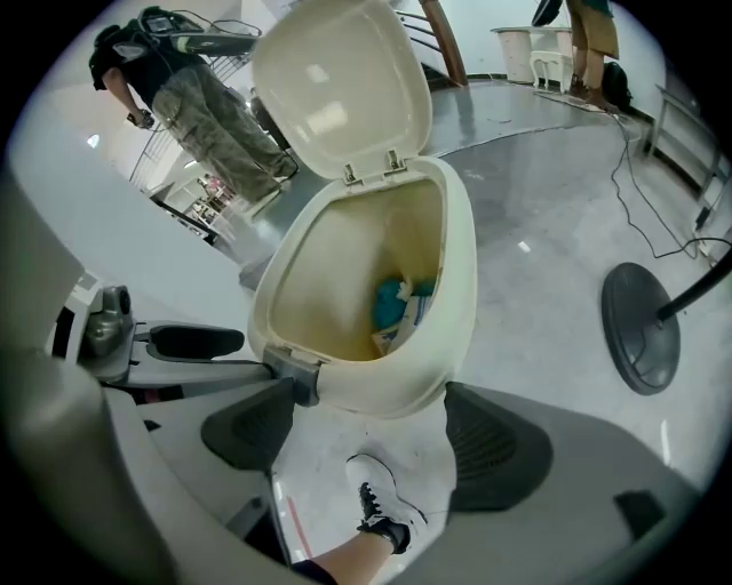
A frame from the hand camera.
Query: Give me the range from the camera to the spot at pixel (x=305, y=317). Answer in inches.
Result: 9.1 in or so.
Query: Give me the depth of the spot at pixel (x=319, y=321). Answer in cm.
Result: Close to 25.8 cm.
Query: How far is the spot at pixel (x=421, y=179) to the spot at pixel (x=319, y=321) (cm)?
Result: Straight line: 24.3 cm.
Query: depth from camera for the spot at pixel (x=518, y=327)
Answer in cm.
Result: It's about 35.7 cm away.
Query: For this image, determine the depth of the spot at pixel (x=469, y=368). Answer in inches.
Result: It's about 14.6 in away.
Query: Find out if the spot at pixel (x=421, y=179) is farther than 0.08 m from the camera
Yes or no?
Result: yes
